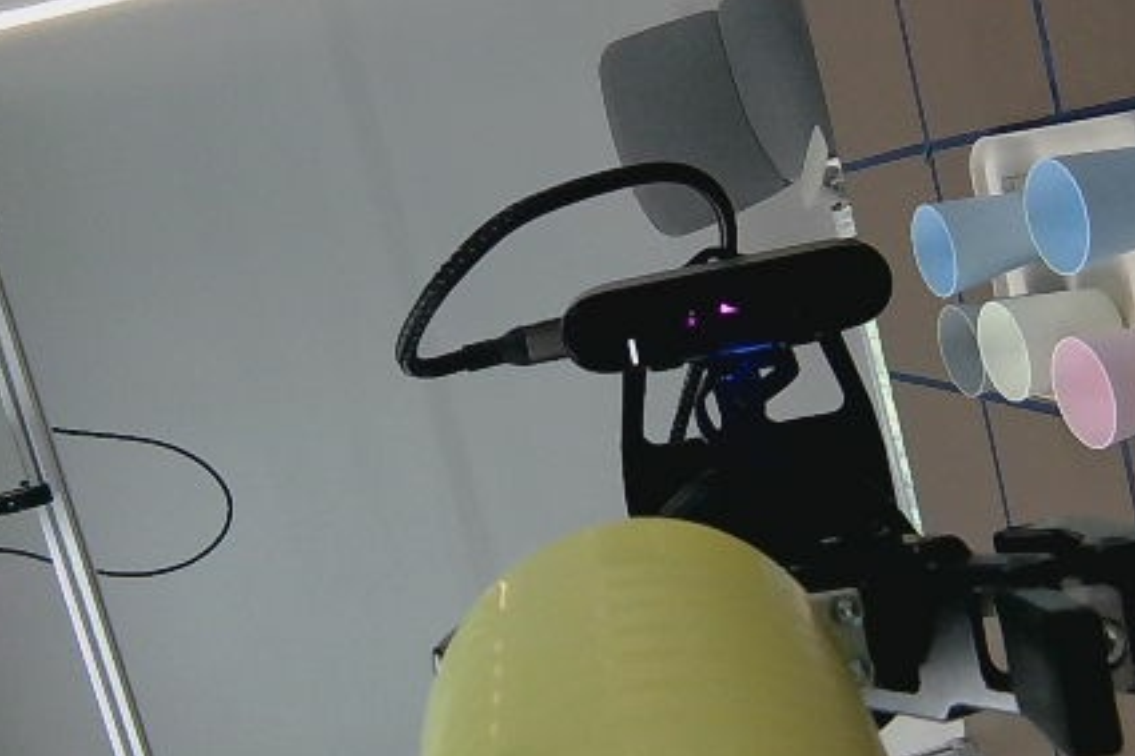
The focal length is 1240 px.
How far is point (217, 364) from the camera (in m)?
2.23
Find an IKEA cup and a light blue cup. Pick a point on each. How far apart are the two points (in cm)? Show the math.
IKEA cup: at (1021, 329), depth ~ 90.3 cm
Light blue cup: at (968, 241), depth ~ 96.0 cm
Gap in the image plane ~ 7.4 cm
Depth gap = 96.0 - 90.3 = 5.7 cm
Total distance = sqrt(gap in the image plane**2 + depth gap**2) = sqrt(7.4**2 + 5.7**2) = 9.3 cm
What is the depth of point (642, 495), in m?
0.31
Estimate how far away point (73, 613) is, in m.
1.31
